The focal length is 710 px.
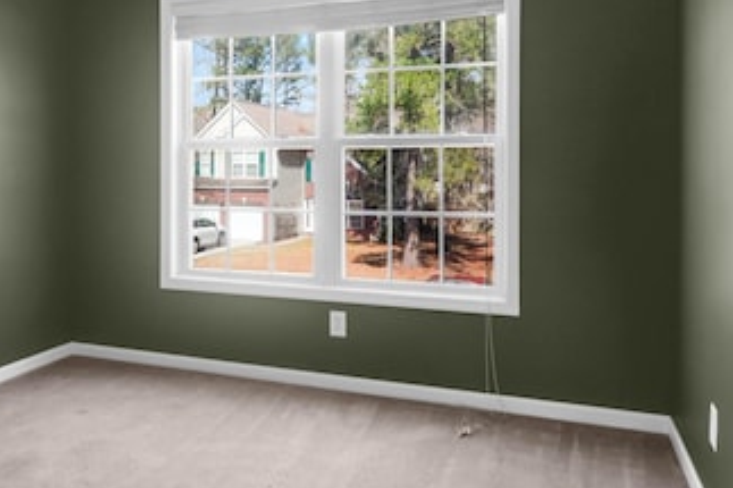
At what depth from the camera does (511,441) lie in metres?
3.33

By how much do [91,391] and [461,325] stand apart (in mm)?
1950

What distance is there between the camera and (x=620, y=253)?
3495 millimetres

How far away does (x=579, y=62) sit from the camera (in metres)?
3.44

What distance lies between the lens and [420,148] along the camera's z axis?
378cm

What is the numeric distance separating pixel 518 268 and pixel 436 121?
2.77 ft

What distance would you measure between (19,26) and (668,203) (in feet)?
11.5

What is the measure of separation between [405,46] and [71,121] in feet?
6.95

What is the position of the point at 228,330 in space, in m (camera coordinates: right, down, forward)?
(-0.80, 0.48, 4.08)

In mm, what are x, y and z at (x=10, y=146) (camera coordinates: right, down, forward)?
(-2021, -549, 3789)

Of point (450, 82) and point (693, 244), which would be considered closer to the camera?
point (693, 244)

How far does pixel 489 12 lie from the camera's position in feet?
11.6

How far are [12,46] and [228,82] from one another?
1246 millimetres

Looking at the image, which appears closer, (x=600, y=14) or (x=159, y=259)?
(x=600, y=14)

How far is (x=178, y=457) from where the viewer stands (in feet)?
9.75

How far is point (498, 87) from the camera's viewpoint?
12.0ft

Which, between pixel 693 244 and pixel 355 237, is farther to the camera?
pixel 355 237

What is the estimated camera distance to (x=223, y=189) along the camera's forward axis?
164 inches

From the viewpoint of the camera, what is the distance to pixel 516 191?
3589 mm

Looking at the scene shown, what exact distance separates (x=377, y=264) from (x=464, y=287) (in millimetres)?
464

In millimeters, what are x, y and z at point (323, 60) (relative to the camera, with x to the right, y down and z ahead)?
(-244, -1014, 3849)
